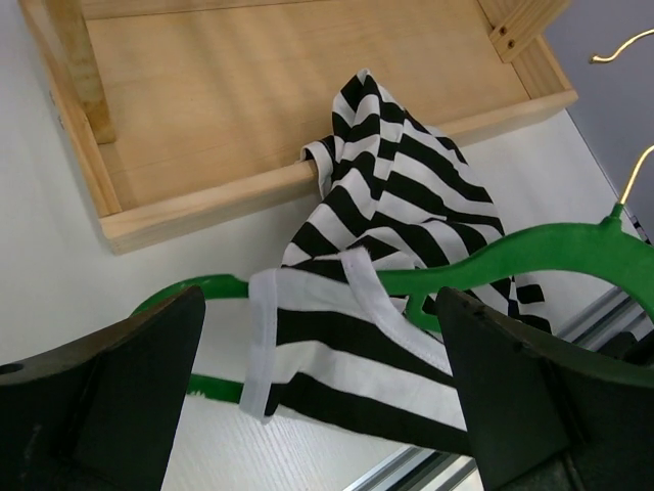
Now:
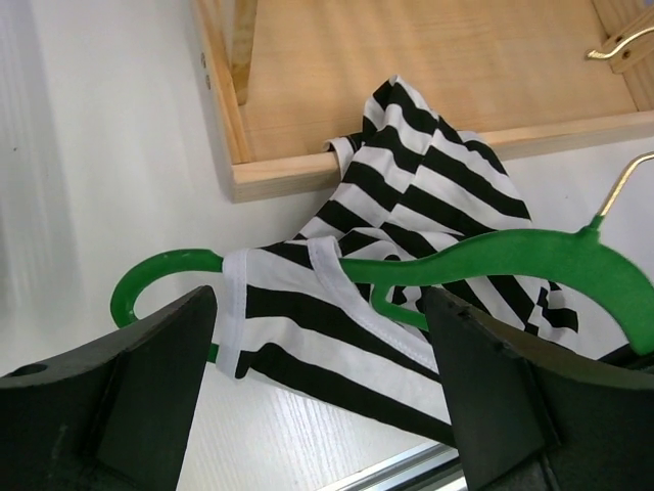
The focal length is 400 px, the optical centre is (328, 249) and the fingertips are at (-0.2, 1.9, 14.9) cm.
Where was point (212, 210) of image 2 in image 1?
[91, 267]
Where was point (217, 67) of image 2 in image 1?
[66, 106]
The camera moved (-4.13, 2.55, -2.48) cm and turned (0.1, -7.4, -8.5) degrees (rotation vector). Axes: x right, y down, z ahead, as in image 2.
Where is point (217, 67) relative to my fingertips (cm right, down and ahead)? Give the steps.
In image 1: (66, 106)
Lens distortion: small
With the camera's turn undone = (66, 106) rotated by (-0.1, 7.4, 8.5) degrees = (156, 85)
Disparity in x = 156 - 217 = -61 px
Pixels from centre = 156 - 328 = -172 px
Depth = (focal length * move right - pixels from centre * move ahead) / disparity = (400 * (-4.13) - (-172) * (-2.48)) / (-61) = (-1652 - 426.56) / (-61) = -2078.56 / (-61) = 34.1 cm
Right of the camera ~ -9.6 cm
Down from the camera ~ -15.7 cm
Offset = (right, down, depth) - fingertips = (-9.6, -15.7, 34.1) - (-0.2, 1.9, 14.9) = (-9.4, -17.6, 19.2) cm
Is that point where the fingertips would close? no
